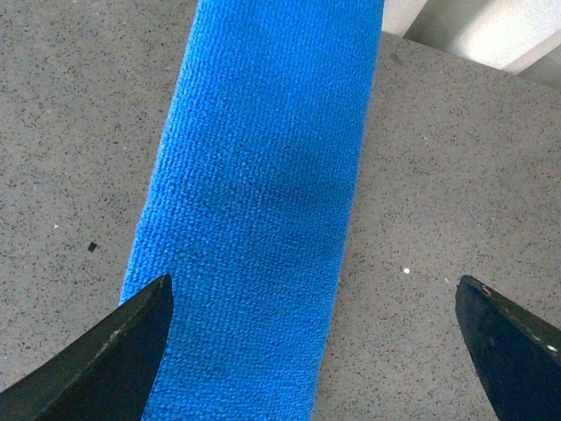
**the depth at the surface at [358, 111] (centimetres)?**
18.1

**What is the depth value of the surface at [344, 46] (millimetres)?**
184

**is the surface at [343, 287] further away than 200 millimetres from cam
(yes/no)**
Yes.

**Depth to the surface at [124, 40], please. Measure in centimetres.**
32.0

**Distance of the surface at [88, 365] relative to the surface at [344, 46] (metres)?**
0.181

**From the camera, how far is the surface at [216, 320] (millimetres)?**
140

